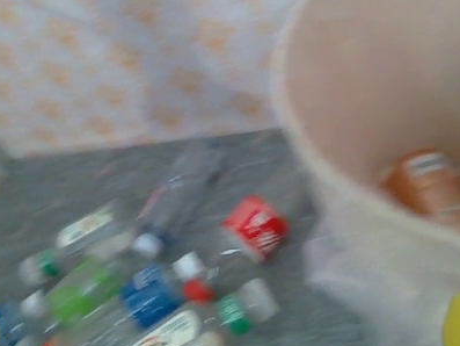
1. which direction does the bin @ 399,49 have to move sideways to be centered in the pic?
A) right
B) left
B) left
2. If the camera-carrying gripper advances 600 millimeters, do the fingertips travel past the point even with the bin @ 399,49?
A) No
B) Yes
B) Yes
